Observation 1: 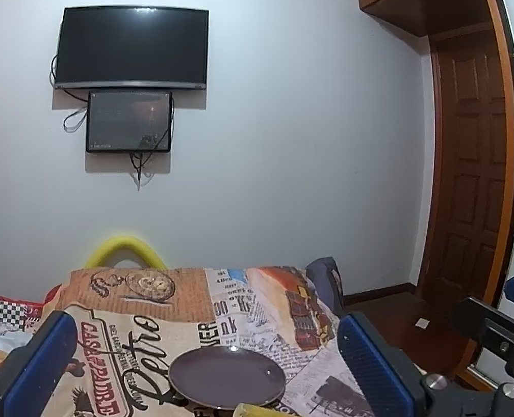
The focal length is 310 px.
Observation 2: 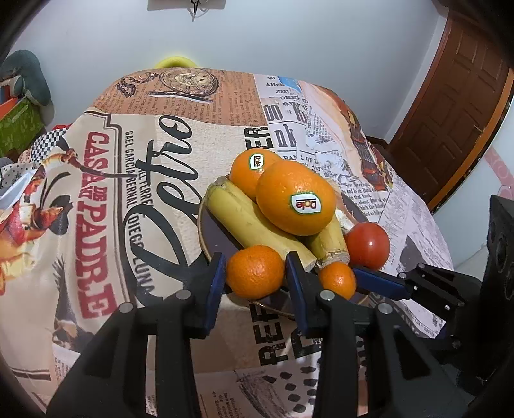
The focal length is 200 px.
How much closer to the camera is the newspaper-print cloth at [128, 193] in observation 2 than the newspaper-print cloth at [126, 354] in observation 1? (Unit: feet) 1.0 ft
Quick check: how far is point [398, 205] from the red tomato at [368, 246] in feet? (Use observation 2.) Approx. 0.6 ft
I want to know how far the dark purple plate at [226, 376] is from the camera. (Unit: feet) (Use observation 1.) Approx. 1.6 ft
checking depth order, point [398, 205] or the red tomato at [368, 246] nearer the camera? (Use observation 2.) The red tomato at [368, 246]
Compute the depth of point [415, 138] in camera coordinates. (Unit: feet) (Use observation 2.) Approx. 4.6 ft
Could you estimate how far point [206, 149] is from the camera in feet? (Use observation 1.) Approx. 5.0 ft
